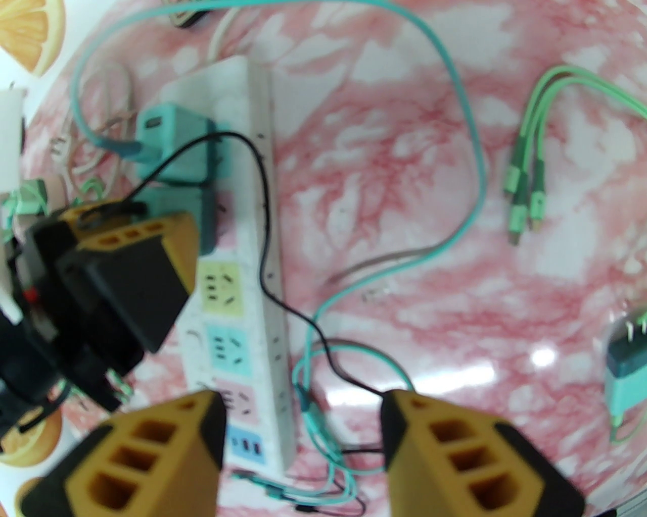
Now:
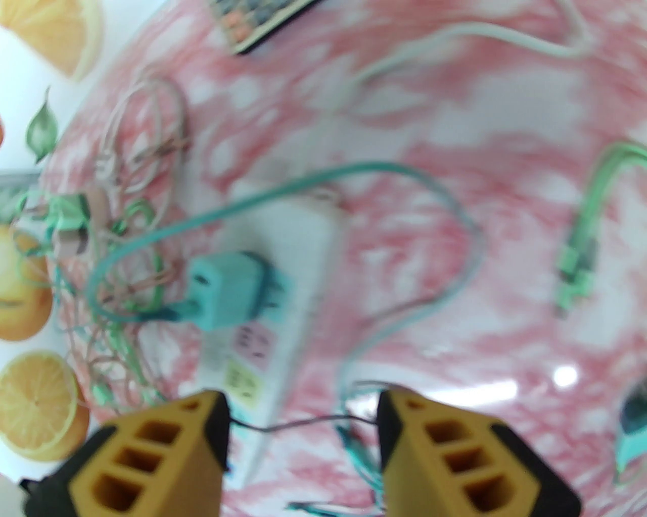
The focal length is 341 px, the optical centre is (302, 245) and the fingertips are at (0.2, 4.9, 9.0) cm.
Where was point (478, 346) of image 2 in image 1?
[427, 284]
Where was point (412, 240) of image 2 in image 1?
[343, 176]
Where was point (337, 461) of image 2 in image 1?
[295, 431]
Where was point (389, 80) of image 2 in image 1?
[315, 31]
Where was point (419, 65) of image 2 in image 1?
[342, 14]
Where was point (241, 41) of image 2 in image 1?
[182, 15]
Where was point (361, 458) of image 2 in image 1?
[317, 424]
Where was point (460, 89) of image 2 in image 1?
[382, 28]
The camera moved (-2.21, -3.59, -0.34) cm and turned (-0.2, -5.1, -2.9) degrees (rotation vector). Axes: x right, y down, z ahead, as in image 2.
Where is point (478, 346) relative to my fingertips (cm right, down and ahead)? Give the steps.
Same point in image 1: (427, 284)
Lens distortion: too large to triangulate
Depth by eye ≈ 17.6 cm
Right of the camera ≈ 10.6 cm
Down from the camera ≈ 6.1 cm
Offset = (right, down, depth) − fingertips = (10.6, 6.1, 17.6) − (0.2, 4.9, 9.0) = (10.4, 1.2, 8.6) cm
Between the fingers? no
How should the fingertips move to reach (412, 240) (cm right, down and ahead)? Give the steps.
Same point in image 1: (343, 176)
Lens distortion: small
With the camera's turn undone = (343, 176) rotated by (0.2, 5.1, 2.9) degrees = (378, 177)
Parallax in y = 177 − 240 = -63 px
Pixels from centre = 177 − 245 = -68 px
Depth = (focal length × move down − pixels from centre × move ahead) ÷ parallax = (341 × (-3.59) − (-68) × (-0.34)) ÷ (-63) = (-1224.19 − 23.12) ÷ (-63) = -1247.31 ÷ (-63) = 19.8 cm
Right of the camera ≈ 6.6 cm
Down from the camera ≈ -0.3 cm
Offset = (right, down, depth) − fingertips = (6.6, -0.3, 19.8) − (0.2, 4.9, 9.0) = (6.4, -5.2, 10.8) cm
Between the fingers? no
